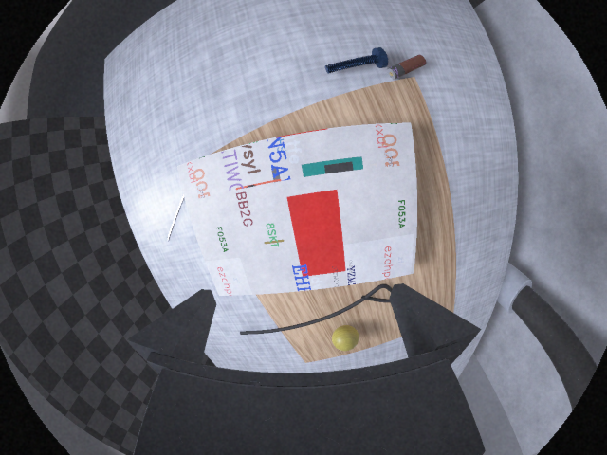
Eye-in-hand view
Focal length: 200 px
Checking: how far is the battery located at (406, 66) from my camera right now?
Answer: around 145 mm
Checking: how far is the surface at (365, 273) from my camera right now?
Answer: around 215 mm
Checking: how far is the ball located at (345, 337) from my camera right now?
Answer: around 244 mm
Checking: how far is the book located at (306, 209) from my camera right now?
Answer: around 194 mm
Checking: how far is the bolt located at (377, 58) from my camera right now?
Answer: around 147 mm
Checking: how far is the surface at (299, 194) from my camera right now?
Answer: around 189 mm
